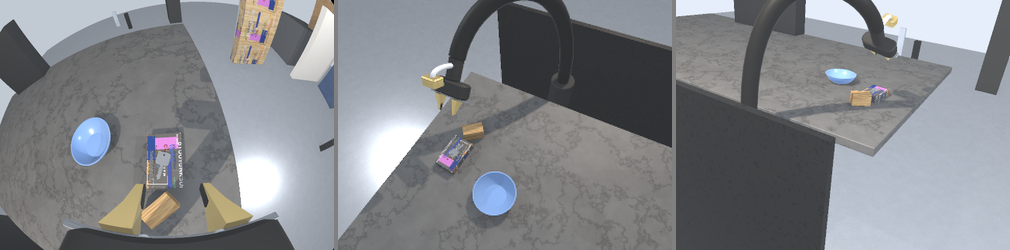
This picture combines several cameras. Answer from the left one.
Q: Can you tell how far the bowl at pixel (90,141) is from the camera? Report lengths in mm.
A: 316
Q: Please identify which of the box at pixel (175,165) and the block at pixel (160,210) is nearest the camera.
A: block
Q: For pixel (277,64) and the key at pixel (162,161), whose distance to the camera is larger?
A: pixel (277,64)
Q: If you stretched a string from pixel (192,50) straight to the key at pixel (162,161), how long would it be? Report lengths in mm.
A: 413
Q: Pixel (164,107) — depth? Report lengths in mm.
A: 339
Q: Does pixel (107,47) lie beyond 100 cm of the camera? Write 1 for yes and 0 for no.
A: 0
